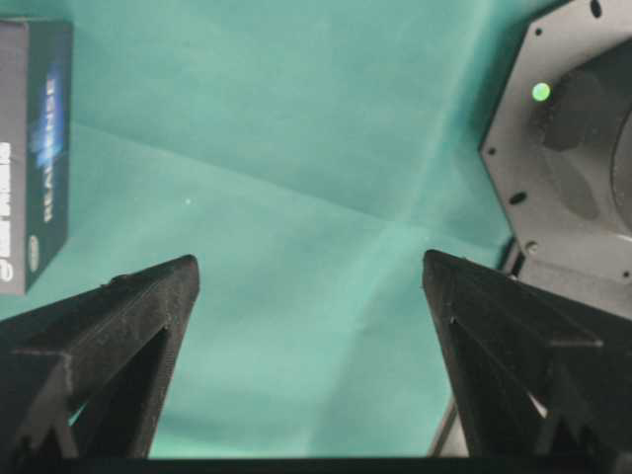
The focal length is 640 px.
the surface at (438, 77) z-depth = 16 inches
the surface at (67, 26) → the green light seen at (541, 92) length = 11 inches
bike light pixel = Bike light not found
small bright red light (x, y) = No small bright red light visible
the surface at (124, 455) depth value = 5 inches
